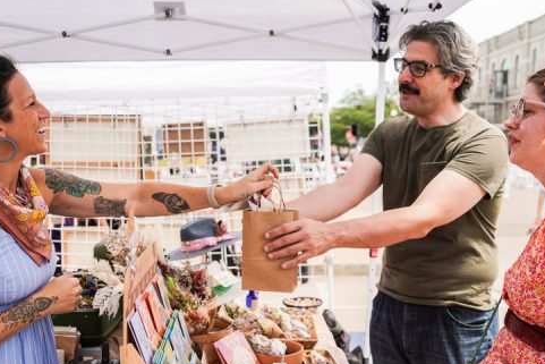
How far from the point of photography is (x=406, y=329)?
2.39m

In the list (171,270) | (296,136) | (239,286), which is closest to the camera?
(171,270)

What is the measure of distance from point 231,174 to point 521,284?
27.7ft

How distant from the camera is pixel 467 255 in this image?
2276 mm

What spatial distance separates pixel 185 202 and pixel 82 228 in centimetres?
362

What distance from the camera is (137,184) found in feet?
7.44

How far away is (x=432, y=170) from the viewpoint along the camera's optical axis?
2.28 m

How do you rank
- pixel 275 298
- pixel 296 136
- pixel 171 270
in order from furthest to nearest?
pixel 275 298, pixel 296 136, pixel 171 270

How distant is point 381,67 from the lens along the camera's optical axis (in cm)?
377

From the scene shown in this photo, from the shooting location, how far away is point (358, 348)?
12.8ft

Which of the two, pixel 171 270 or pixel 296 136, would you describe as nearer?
pixel 171 270

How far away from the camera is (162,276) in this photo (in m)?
2.21

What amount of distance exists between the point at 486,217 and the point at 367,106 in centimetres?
6283

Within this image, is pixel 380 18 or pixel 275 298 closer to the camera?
pixel 380 18

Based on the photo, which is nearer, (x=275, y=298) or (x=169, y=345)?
(x=169, y=345)

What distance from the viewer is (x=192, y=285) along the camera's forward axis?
2.60m

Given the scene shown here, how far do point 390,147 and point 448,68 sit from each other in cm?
46

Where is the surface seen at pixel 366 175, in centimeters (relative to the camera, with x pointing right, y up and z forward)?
(46, 3, 256)

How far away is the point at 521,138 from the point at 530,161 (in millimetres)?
74

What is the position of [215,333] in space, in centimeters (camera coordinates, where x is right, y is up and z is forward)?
(-26, -69, 237)

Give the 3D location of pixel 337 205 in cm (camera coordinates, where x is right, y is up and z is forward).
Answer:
(31, -12, 254)

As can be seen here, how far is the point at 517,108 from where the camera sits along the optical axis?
1.63 metres

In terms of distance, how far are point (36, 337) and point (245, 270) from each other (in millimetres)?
718
